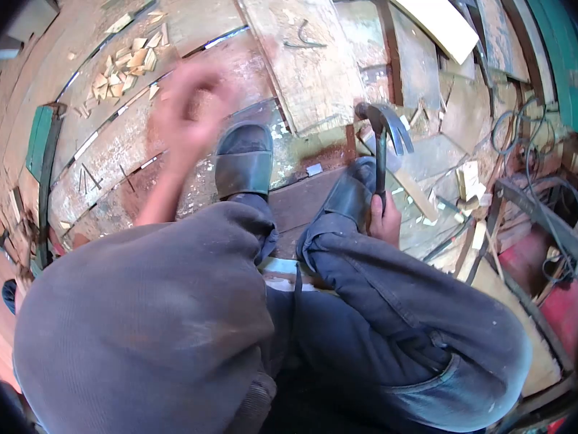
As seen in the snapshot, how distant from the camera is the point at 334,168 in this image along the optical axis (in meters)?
0.445

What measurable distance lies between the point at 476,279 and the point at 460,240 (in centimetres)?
18.3

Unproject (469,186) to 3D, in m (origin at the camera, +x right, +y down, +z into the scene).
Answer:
(0.505, -0.083, 0.462)

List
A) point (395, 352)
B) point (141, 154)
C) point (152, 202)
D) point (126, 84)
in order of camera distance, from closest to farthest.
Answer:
point (395, 352) → point (152, 202) → point (126, 84) → point (141, 154)

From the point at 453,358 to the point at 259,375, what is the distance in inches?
5.79

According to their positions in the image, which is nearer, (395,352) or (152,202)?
(395,352)

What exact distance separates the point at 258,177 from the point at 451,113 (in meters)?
0.472

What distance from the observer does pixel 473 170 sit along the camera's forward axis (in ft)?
1.435

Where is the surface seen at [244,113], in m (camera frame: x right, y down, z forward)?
(-0.084, -0.193, 0.379)

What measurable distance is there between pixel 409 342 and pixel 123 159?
0.607 meters

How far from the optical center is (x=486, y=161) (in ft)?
1.459

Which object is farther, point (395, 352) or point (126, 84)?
point (126, 84)

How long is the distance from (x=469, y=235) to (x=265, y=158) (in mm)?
730

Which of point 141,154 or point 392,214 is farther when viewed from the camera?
point 141,154

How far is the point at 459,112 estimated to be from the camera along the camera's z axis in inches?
14.66

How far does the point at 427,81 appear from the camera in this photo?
0.296m

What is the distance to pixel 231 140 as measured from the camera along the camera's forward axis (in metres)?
0.378

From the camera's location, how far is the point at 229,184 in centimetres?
38.7

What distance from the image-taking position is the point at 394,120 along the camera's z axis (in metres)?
0.247

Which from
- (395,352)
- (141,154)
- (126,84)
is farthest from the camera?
(141,154)

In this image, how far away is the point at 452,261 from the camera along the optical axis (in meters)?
0.679

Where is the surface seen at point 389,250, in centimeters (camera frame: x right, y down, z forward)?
(12.7, 4.3, 25.8)

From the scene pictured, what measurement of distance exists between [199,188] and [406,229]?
542 mm
